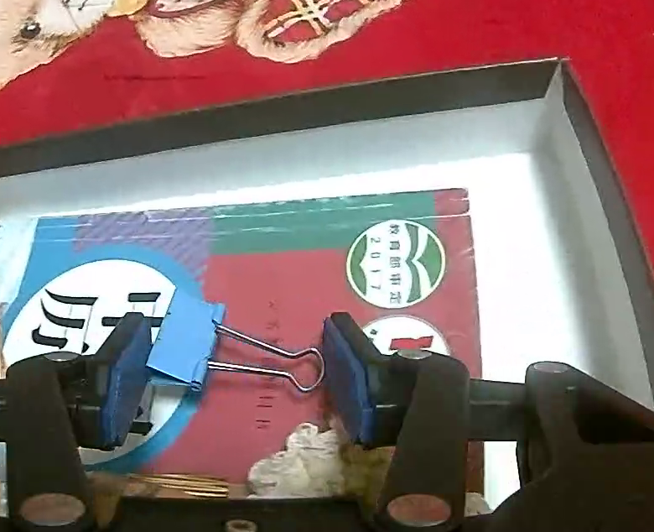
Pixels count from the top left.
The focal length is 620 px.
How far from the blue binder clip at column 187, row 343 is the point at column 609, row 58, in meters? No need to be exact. 0.19
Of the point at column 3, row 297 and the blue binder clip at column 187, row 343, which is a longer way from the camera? point at column 3, row 297
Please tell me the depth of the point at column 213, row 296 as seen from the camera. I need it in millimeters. 196
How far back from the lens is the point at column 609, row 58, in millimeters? 223
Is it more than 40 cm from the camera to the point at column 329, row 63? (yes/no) no
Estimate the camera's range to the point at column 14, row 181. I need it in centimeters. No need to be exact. 22
